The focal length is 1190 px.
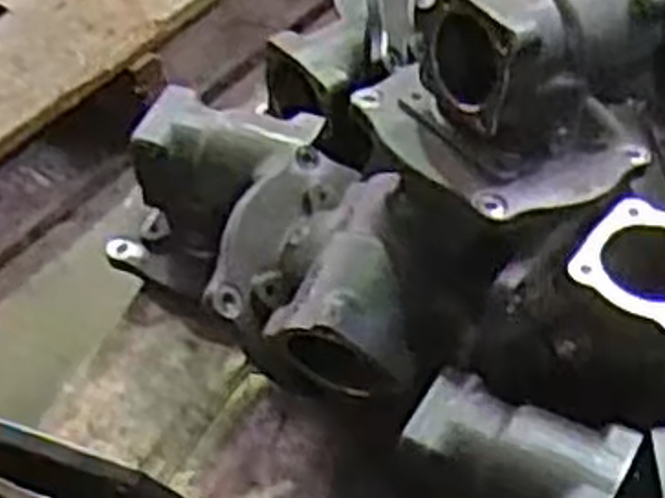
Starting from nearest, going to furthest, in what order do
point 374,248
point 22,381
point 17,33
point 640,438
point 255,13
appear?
point 640,438 → point 374,248 → point 22,381 → point 17,33 → point 255,13

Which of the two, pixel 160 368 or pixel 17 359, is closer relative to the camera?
pixel 160 368

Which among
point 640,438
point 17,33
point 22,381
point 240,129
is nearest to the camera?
point 640,438

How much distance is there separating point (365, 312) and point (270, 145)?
0.174m

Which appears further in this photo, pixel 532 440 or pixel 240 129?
pixel 240 129

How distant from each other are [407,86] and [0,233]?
0.552 meters

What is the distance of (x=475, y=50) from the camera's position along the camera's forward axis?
0.699 m

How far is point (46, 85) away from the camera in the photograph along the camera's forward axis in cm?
111.4

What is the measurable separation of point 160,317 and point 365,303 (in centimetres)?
22.0

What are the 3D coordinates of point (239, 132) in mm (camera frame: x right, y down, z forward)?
(-64, -80, 835)

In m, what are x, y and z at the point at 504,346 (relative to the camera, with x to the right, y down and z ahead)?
(0.102, 0.058, 0.698)

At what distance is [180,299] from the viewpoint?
0.875 m

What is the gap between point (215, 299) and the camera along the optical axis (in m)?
0.748

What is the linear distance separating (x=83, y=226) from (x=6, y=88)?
14.4cm

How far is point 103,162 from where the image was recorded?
4.014 ft

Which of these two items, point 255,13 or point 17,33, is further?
point 255,13

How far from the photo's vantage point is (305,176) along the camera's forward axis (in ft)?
2.638

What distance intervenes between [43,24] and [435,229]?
0.591 meters

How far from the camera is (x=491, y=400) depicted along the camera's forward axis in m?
0.689

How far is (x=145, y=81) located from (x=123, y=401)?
416 mm

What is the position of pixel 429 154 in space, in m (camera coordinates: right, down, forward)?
(0.057, -0.055, 0.704)

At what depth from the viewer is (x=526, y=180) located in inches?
27.26

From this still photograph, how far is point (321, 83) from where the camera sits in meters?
0.859
